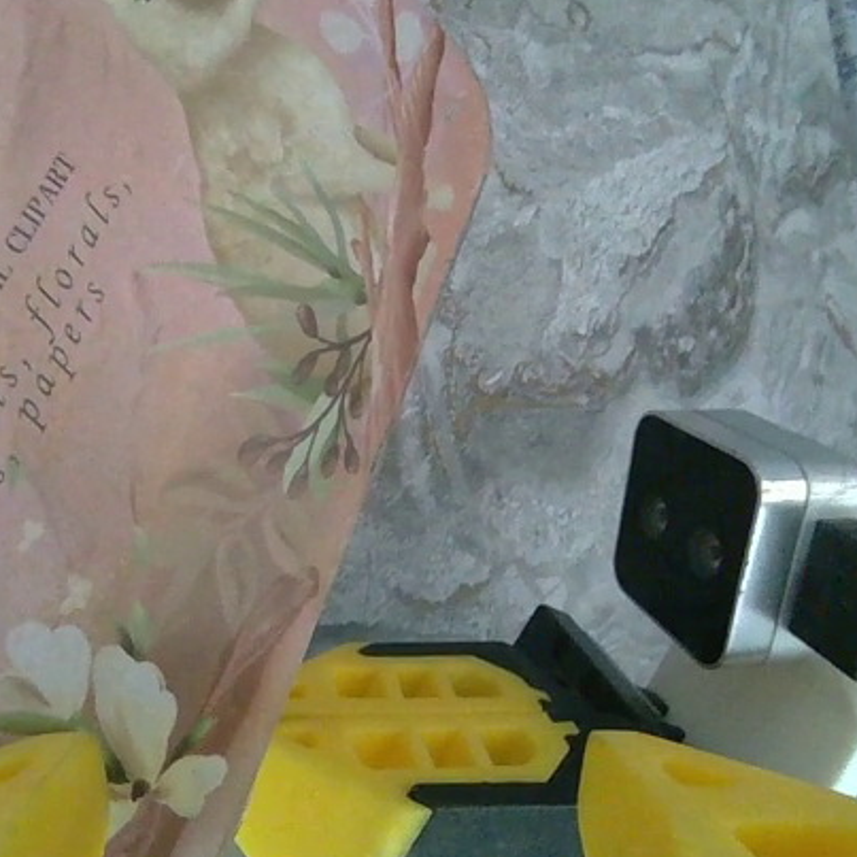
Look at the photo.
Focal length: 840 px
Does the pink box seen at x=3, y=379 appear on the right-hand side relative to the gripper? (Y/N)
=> N
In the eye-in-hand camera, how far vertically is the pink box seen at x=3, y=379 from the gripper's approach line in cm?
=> 4.1 cm up
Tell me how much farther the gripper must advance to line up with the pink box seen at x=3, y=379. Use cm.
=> 1.6 cm
